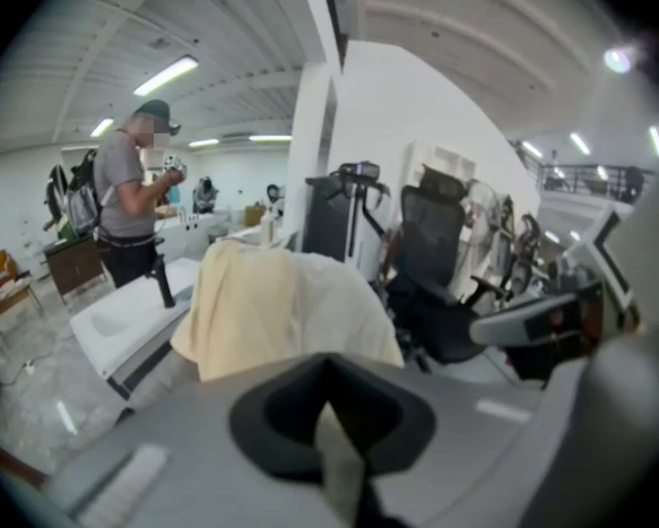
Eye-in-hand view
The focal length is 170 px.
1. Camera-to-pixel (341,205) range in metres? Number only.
1.22
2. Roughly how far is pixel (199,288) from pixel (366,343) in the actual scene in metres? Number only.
0.27
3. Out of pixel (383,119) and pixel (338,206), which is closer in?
pixel (338,206)
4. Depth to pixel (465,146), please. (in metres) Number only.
1.93
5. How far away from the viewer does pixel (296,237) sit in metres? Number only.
1.75
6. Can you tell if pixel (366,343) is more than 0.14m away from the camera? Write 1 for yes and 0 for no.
1
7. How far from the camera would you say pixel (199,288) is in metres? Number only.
0.21
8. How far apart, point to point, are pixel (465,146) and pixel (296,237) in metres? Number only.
2.89
